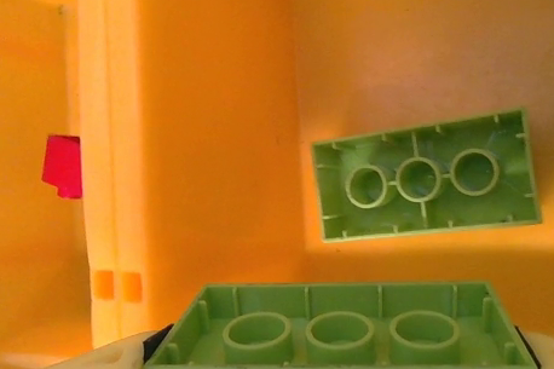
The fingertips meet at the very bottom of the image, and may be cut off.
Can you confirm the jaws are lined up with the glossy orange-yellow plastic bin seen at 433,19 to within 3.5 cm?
No
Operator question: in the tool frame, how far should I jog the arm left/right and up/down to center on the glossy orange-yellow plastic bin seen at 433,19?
Right: 3.2 cm, up: 5.2 cm
